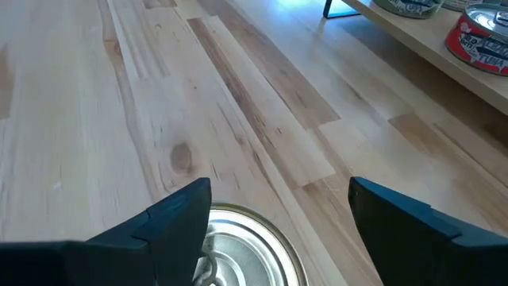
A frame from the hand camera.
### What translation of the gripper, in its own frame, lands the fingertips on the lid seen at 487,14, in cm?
right 22.2cm / up 8.7cm / forward 19.7cm

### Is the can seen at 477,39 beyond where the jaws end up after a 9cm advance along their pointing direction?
yes

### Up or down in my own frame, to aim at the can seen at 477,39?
up

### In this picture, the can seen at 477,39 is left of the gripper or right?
right

